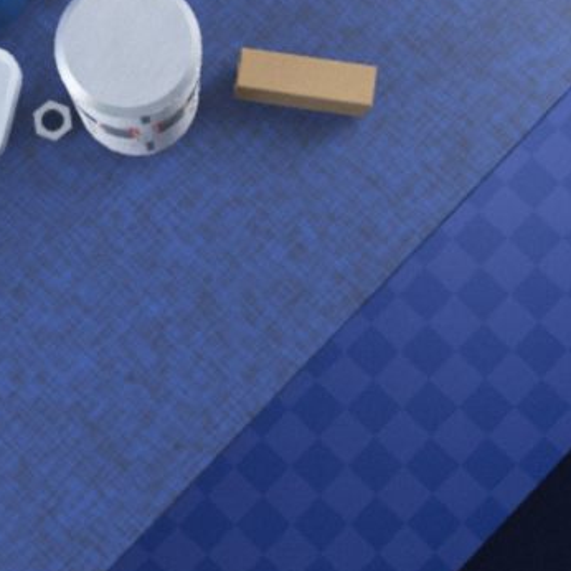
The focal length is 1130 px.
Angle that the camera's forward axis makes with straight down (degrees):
6
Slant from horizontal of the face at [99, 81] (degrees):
0
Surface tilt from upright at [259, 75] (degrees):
90
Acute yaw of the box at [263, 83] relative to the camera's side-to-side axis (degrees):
8
